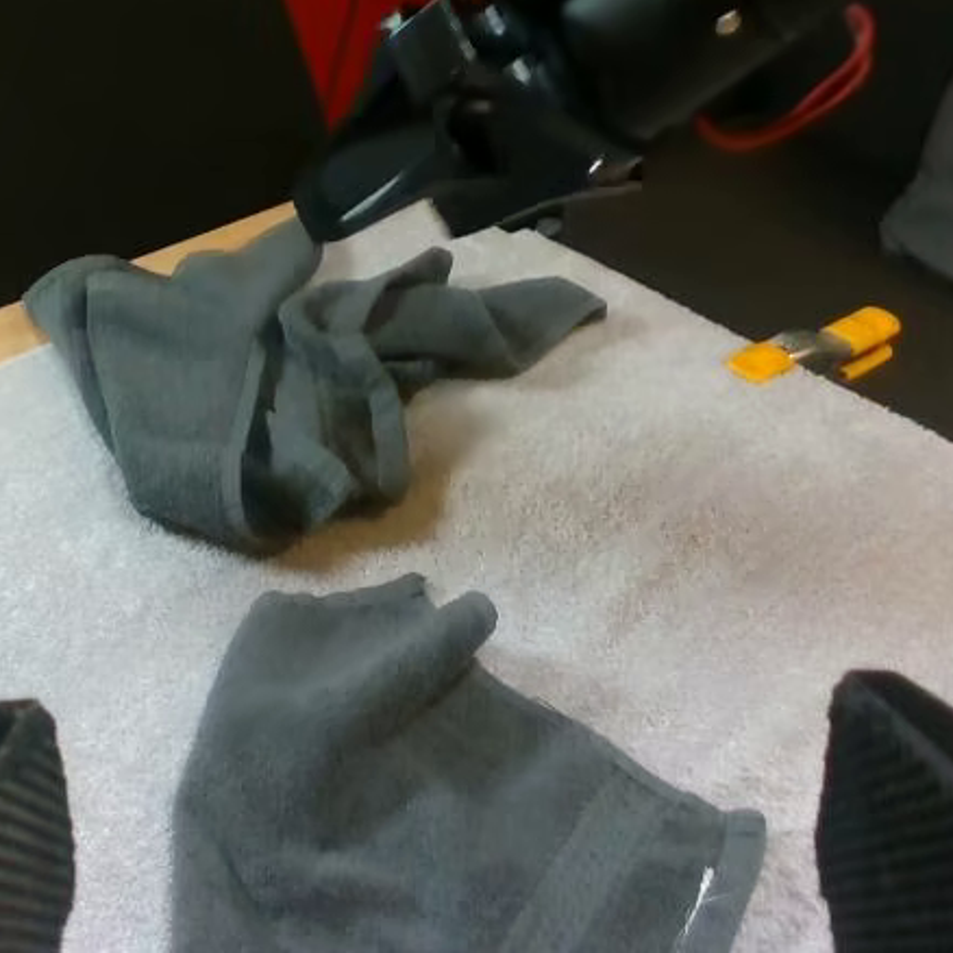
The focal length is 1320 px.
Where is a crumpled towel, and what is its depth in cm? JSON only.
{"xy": [255, 388], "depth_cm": 65.1}
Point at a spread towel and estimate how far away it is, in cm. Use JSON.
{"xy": [407, 801], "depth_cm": 50.7}
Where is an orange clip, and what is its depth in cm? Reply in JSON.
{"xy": [810, 349], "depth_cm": 78.7}
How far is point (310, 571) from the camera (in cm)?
60.6
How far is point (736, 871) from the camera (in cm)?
49.1
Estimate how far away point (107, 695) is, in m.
0.543
